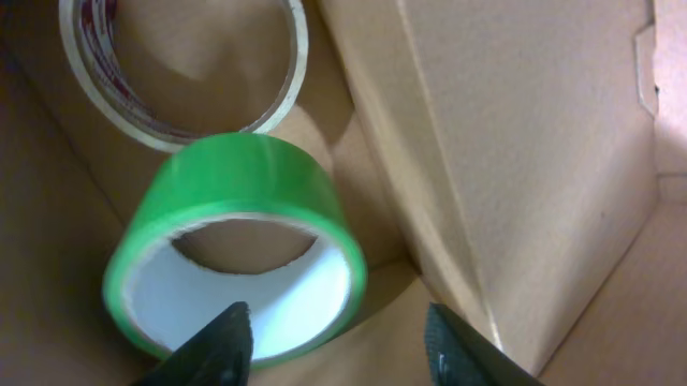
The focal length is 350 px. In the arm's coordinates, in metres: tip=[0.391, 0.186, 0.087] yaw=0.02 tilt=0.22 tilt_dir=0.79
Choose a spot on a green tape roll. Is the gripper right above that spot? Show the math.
Green tape roll: at (239, 176)
Spot straight below the gripper: (324, 257)
Offset right in the image ≈ -0.027 m
Offset up in the image ≈ 0.033 m
Image right, in the arm's axes = (cos(yaw), sin(yaw)) = (cos(0.02), sin(0.02)) = (1.000, 0.020)
Image up, in the arm's axes = (-sin(yaw), cos(yaw)) = (-0.020, 1.000)
Move = offset right × image right + offset up × image up = -0.027 × (1.000, 0.020) + 0.033 × (-0.020, 1.000) = (-0.028, 0.032) m
New position = tip + move = (0.391, 0.186) + (-0.028, 0.032) = (0.363, 0.218) m
Length of the move = √((-0.028)² + 0.032²) = 0.043 m
Lined up (within 0.02 m)? 0.043 ≥ 0.02, so no
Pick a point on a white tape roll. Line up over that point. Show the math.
White tape roll: at (87, 62)
Spot straight below the gripper: (324, 257)
Offset right in the image ≈ -0.087 m
Offset up in the image ≈ 0.071 m
Image right, in the arm's axes = (cos(yaw), sin(yaw)) = (cos(0.02), sin(0.02)) = (1.000, 0.020)
Image up, in the arm's axes = (-sin(yaw), cos(yaw)) = (-0.020, 1.000)
Move = offset right × image right + offset up × image up = -0.087 × (1.000, 0.020) + 0.071 × (-0.020, 1.000) = (-0.088, 0.069) m
New position = tip + move = (0.391, 0.186) + (-0.088, 0.069) = (0.303, 0.255) m
Length of the move = √((-0.088)² + 0.069²) = 0.112 m
Lined up already (within 0.02 m)? 0.112 ≥ 0.02, so no
